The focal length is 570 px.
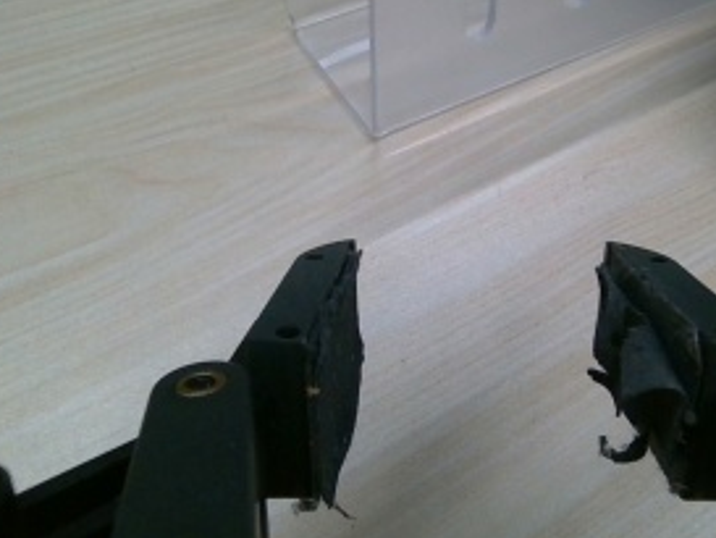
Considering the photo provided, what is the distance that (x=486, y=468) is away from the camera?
0.428ft

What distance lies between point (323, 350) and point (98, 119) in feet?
0.50

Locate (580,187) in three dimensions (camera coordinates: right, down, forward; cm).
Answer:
(7.1, -2.6, 17.2)

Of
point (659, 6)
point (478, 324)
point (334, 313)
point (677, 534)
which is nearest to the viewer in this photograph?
point (334, 313)

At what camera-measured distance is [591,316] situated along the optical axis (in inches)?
5.87

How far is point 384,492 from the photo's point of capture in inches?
5.09

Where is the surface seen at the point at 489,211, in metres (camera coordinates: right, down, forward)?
(0.040, -0.017, 0.169)

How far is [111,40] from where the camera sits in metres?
0.21

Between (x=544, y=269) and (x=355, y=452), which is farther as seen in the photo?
(x=544, y=269)

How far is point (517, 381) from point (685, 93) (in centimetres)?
13.2

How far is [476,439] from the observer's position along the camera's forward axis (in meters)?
0.13

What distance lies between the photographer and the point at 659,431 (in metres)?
0.08

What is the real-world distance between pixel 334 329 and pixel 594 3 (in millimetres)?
159

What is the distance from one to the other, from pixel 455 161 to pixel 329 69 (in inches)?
2.32

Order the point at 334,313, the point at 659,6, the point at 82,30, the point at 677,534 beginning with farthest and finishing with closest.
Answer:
the point at 82,30 > the point at 659,6 > the point at 677,534 > the point at 334,313

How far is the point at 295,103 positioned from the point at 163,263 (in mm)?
70

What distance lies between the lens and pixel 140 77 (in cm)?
20.5

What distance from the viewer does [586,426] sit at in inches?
5.26

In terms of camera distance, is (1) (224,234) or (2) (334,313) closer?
(2) (334,313)

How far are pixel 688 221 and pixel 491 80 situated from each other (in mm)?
79

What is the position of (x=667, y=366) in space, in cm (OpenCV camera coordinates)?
(4.3, 1.4, 7.5)

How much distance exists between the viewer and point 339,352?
89 mm

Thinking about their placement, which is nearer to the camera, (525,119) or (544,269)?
(544,269)
